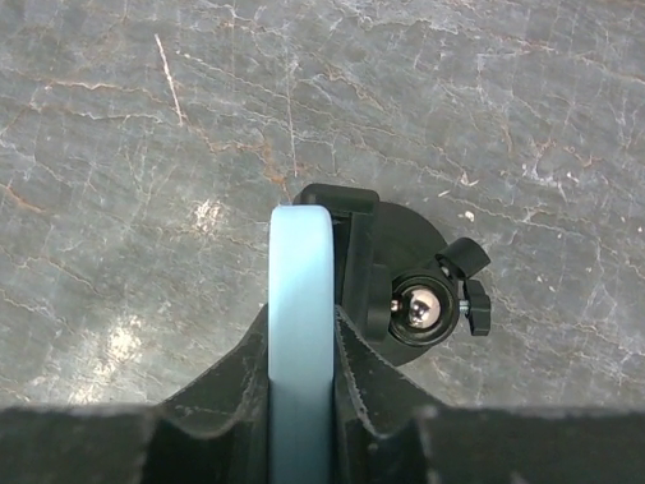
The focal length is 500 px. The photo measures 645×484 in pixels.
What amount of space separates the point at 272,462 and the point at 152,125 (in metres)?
0.303

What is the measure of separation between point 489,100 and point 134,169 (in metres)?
0.254

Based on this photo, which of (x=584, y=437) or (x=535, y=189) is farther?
(x=535, y=189)

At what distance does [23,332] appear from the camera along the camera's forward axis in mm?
343

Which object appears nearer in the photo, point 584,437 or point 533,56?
point 584,437

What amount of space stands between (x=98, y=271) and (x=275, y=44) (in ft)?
0.665

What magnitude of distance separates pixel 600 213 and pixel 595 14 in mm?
141

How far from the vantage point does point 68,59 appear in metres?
0.354

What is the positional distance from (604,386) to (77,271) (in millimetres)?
372

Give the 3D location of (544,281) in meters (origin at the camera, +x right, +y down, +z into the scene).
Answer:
(0.152, 0.027, 0.343)

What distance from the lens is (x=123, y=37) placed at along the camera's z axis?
1.164ft

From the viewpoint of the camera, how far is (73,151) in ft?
1.150

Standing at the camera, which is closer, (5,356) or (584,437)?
(584,437)

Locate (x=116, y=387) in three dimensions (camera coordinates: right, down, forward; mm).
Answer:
(-143, 101, 341)

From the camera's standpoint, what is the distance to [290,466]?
97 mm

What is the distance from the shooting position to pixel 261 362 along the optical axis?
4.00 inches

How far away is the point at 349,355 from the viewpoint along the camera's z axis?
10.4 centimetres

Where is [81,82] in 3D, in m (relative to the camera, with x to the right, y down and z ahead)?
(-0.173, -0.115, 0.353)

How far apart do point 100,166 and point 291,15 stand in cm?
17.3

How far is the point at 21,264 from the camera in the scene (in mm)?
346

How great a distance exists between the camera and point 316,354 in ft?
0.329
